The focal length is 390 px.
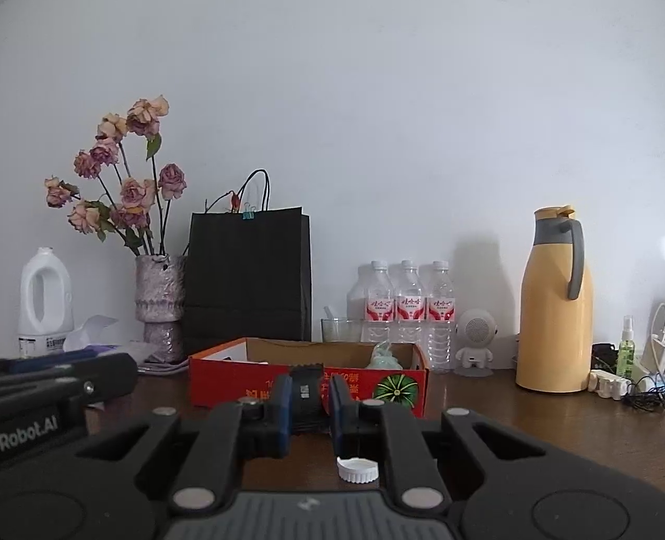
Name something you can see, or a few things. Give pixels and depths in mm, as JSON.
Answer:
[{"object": "white bottle cap", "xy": [356, 470], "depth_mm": 305}, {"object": "box", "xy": [230, 382], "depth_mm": 490}]

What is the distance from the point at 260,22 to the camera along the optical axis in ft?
2.89

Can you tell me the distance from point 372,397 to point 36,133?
135.2 cm

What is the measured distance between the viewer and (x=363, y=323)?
775mm

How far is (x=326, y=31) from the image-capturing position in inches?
33.55

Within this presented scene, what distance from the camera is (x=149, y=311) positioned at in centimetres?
76.5

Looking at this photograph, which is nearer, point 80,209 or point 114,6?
point 80,209

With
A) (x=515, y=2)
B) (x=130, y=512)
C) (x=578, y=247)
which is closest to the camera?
(x=130, y=512)

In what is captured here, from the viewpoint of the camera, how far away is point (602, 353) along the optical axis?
65.3 cm

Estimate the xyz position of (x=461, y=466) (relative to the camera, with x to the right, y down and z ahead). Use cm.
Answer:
(2.8, 4.1, 7.1)

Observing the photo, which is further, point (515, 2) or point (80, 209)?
point (515, 2)

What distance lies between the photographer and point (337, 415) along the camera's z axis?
0.328ft

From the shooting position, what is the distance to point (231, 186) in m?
0.87

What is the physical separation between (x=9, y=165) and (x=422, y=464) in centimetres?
158.4

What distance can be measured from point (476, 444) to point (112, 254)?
3.450ft

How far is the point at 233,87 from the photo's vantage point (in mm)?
883

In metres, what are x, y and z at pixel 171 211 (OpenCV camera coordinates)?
(-0.395, -0.148, 0.895)

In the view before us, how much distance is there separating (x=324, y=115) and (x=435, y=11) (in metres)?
0.42
